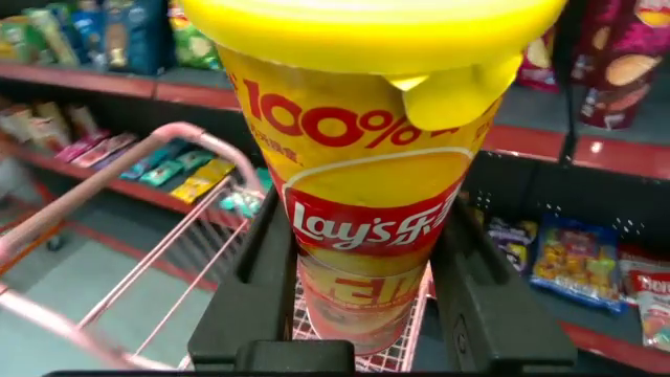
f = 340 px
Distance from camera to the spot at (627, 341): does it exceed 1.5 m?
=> nope
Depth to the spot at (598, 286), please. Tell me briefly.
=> The spot at (598, 286) lies at roughly 0.713 m from the camera.
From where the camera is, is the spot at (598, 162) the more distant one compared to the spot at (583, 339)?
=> nope
